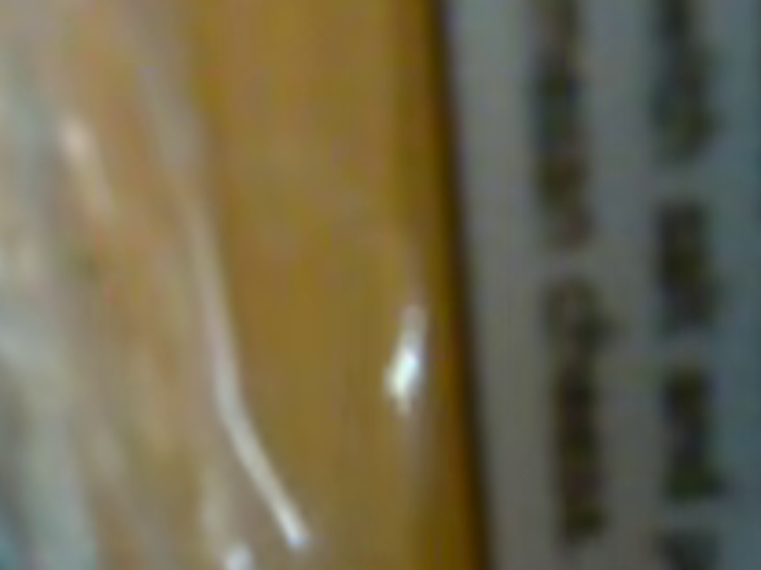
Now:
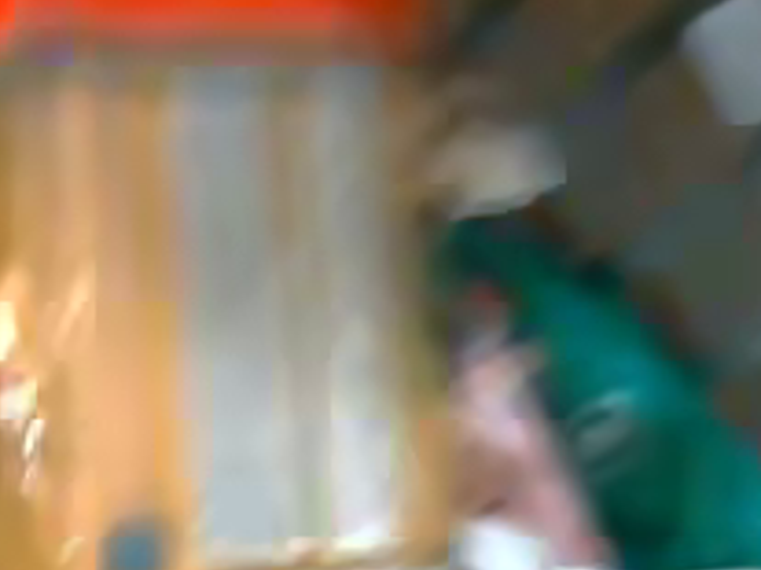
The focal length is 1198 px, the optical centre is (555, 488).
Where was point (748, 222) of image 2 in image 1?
hidden
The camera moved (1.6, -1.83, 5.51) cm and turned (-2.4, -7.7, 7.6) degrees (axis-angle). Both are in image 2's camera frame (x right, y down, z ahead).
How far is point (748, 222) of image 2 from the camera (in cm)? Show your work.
Same point in image 1: hidden, so can't triangulate
Estimated depth ~ 27.2 cm
